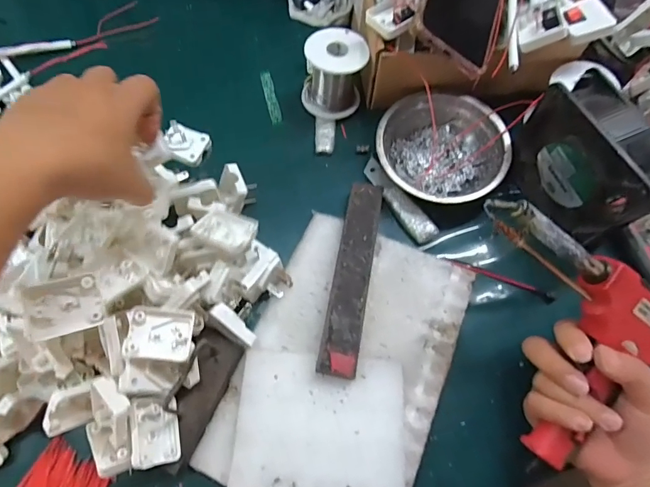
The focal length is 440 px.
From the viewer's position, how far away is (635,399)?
0.32 m

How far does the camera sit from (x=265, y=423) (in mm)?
348

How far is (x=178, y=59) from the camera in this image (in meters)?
0.52

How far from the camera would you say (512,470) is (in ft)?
1.17

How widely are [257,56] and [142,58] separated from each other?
0.14m

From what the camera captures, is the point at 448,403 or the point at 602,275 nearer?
the point at 602,275

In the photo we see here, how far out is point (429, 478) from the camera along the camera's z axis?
1.180 ft

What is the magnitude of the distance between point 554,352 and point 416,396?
11.3cm

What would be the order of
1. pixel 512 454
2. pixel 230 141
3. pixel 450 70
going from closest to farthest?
pixel 512 454 → pixel 450 70 → pixel 230 141

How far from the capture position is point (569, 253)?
0.30 m

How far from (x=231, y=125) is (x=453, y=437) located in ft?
1.25

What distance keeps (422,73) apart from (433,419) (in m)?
0.31

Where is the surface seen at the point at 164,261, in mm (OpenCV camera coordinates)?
(-126, 14, 335)

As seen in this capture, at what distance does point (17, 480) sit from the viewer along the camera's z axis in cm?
35.2

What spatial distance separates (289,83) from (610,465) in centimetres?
46.3

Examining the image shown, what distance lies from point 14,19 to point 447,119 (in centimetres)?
54.9

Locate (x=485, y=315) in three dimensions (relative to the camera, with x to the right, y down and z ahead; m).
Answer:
(0.148, 0.067, 0.417)

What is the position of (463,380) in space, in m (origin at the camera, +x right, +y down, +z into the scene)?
(0.121, 0.121, 0.394)

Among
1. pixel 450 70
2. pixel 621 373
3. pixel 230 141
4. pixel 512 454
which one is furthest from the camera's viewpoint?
pixel 230 141

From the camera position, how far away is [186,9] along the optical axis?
54.6 centimetres

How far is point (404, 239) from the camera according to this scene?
44.2cm

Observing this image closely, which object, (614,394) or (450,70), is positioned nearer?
(614,394)

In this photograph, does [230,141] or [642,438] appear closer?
[642,438]
